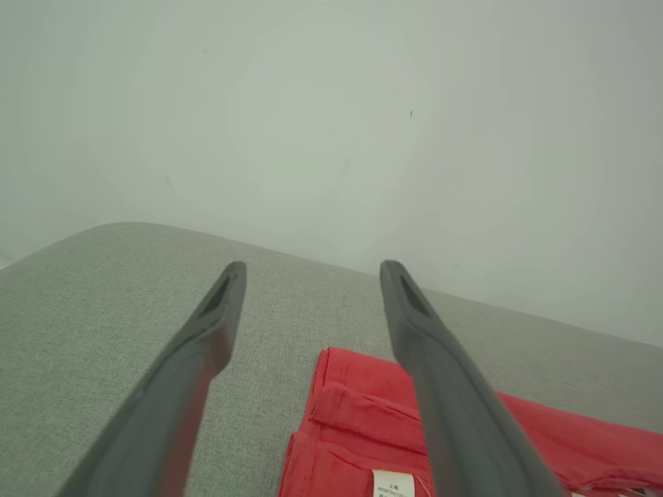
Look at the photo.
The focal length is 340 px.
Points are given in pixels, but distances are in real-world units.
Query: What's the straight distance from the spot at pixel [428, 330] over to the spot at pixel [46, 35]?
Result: 78.7 cm
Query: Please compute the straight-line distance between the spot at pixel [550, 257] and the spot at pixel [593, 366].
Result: 29.3 cm
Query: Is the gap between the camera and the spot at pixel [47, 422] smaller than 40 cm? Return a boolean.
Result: true
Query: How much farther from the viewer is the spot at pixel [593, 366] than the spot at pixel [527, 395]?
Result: 9.4 cm
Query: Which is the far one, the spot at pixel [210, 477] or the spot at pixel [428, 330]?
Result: the spot at pixel [210, 477]
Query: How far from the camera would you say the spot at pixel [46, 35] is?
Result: 53.4 cm
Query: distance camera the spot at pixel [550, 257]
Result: 66.2 cm
